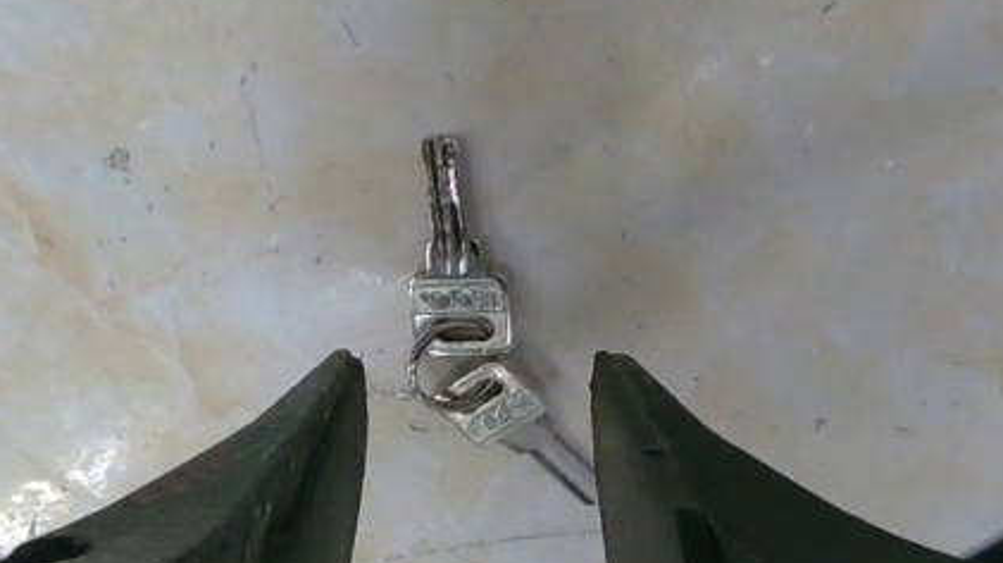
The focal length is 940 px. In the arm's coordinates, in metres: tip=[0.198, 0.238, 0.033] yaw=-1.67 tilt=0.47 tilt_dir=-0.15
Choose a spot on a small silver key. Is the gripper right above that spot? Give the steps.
Small silver key: at (511, 418)
Where the gripper would land: (482, 307)
Offset right in the image ≈ 0.005 m
Offset up in the image ≈ -0.024 m
Image right, in the arm's axes = (cos(yaw), sin(yaw)) = (cos(-1.67), sin(-1.67)) = (-0.099, -0.995)
Image up, in the arm's axes = (-sin(yaw), cos(yaw)) = (0.995, -0.099)
Move = offset right · image right + offset up · image up = 0.005 · (-0.099, -0.995) + (-0.024) · (0.995, -0.099) = (-0.024, -0.003) m
New position = tip + move = (0.198, 0.238) + (-0.024, -0.003) = (0.174, 0.235) m
Distance to move = √((-0.024)² + (-0.003)²) = 0.024 m
Lined up (within 0.02 m)? 0.024 ≥ 0.02, so no
